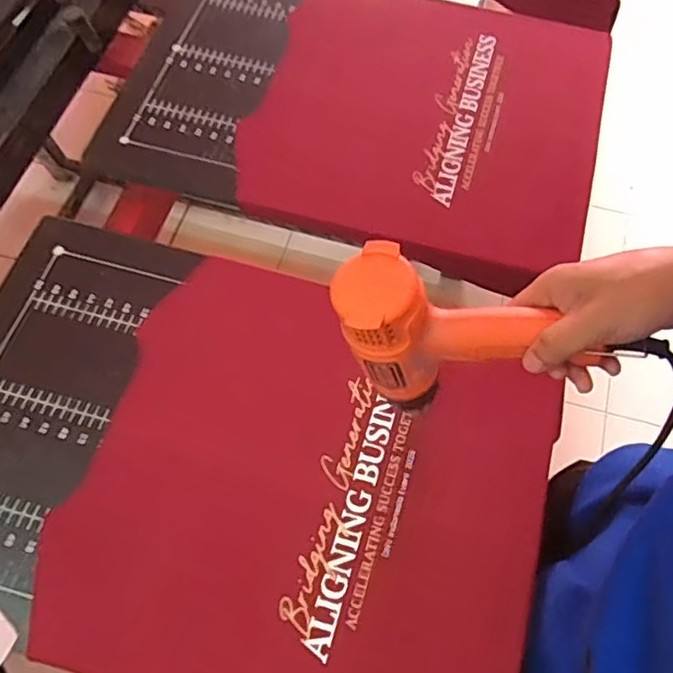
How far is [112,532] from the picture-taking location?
0.574m

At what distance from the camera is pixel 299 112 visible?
0.787 m

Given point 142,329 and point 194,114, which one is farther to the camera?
point 194,114

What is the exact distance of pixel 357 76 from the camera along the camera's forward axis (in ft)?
2.632

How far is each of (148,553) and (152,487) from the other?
59 mm

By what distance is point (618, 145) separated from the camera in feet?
6.092

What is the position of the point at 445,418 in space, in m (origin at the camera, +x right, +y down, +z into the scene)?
(0.110, 0.080, 0.586)

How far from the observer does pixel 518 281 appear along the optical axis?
0.673 metres

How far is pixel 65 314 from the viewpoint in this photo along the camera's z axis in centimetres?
66.0

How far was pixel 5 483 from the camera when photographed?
595 millimetres

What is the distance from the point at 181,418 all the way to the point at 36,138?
0.420 m

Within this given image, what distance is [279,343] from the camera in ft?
2.088

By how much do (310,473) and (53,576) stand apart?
0.780ft

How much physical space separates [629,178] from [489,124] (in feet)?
4.096

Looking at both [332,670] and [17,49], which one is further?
[17,49]

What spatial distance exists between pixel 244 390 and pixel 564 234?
0.417m

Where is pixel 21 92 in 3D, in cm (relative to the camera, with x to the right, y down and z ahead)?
(-38.7, -30.4, 77.1)

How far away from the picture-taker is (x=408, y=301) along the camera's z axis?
39.3 cm

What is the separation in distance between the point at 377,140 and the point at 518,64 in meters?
0.239

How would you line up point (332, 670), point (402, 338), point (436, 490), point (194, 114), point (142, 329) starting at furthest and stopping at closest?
1. point (194, 114)
2. point (142, 329)
3. point (436, 490)
4. point (332, 670)
5. point (402, 338)

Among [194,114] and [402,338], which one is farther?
[194,114]

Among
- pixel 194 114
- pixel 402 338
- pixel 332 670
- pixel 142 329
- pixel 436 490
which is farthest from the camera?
pixel 194 114

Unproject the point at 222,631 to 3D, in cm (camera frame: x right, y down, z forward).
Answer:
(-9.5, 25.2, 53.3)
